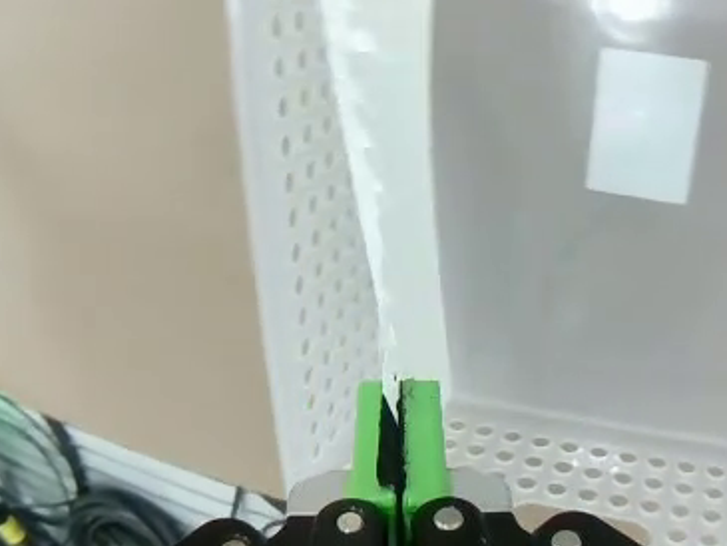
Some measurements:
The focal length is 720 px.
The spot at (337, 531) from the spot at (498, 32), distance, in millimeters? 181 mm
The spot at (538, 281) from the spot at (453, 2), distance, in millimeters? 107 mm
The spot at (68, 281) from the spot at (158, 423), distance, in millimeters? 98 mm
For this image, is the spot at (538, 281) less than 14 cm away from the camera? No
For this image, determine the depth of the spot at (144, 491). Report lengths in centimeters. 73.5 cm
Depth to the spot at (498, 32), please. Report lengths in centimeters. 23.0 cm
